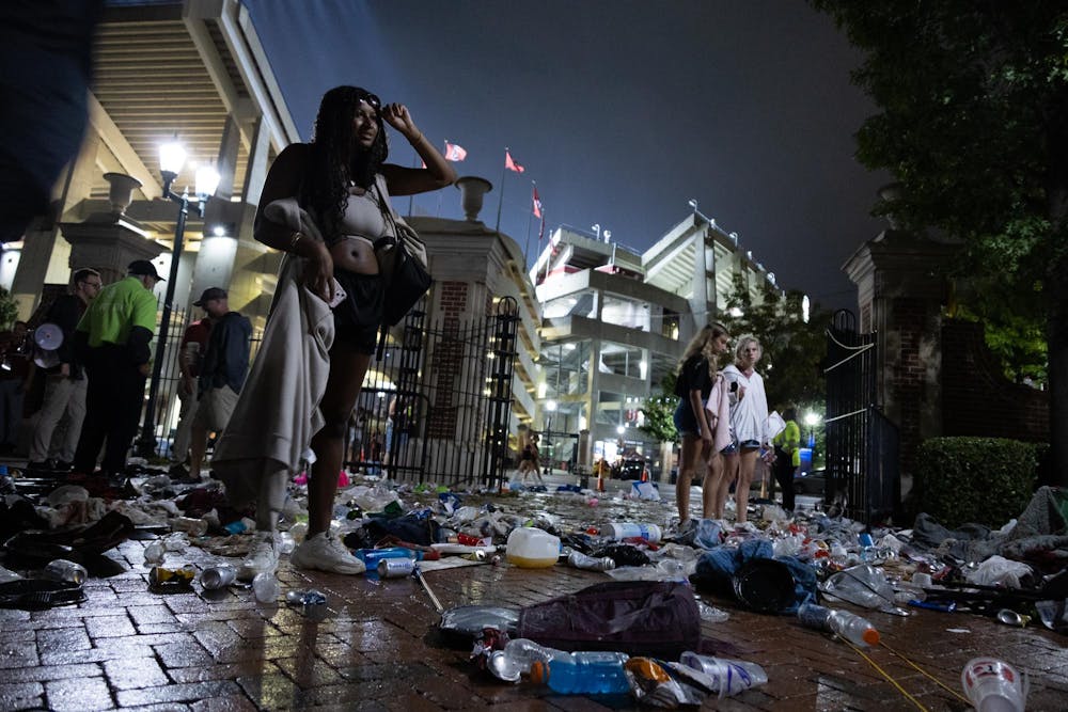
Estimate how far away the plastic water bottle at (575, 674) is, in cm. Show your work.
Edges: (531, 671), (626, 671)
Actual size ≈ 26.0 cm
Apparent size = 626 - 531 = 95 px
Focal length ≈ 630 px
Depth = focal length * actual size / apparent size = 630 * 26.0 / 95 = 172.4 cm
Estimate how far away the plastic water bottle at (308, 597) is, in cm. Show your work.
Edges: (285, 598), (326, 598)
Actual size ≈ 15.9 cm
Apparent size = 326 - 285 = 41 px
Depth = focal length * actual size / apparent size = 630 * 15.9 / 41 = 244.3 cm
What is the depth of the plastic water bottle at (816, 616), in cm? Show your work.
Edges: (797, 613), (828, 620)
Actual size ≈ 14.1 cm
Apparent size = sqrt((828 - 797)^2 + (620 - 613)^2) = 32 px
Depth = focal length * actual size / apparent size = 630 * 14.1 / 32 = 277.6 cm
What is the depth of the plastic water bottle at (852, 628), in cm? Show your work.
Edges: (832, 618), (879, 639)
Actual size ≈ 20.8 cm
Apparent size = sqrt((879 - 832)^2 + (639 - 618)^2) = 51 px
Depth = focal length * actual size / apparent size = 630 * 20.8 / 51 = 256.9 cm
